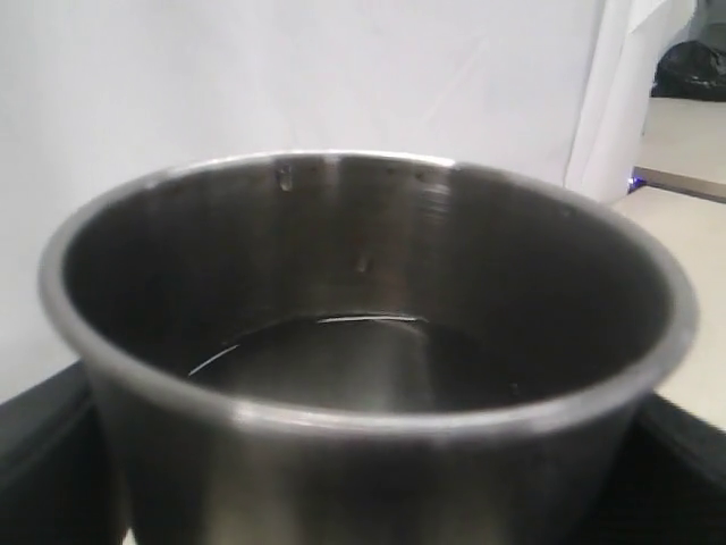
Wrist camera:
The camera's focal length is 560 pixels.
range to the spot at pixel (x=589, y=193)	0.71m
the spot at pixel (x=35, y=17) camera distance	0.30m
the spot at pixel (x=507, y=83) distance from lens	0.57m
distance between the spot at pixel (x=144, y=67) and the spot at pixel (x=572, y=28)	0.44m
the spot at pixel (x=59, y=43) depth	0.31m
